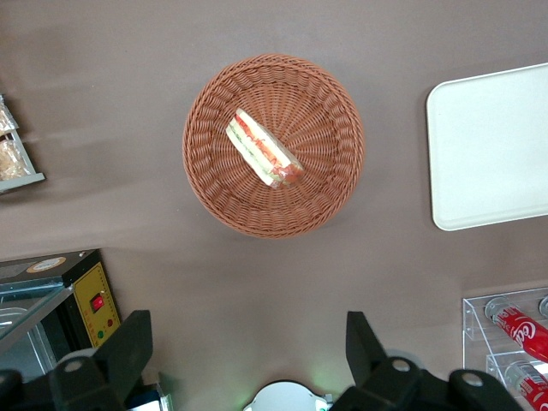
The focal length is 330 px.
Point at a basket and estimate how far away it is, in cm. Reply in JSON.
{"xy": [321, 134], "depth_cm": 56.5}
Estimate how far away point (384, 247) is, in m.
0.637
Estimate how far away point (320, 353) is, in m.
0.704
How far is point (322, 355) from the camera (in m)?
0.705
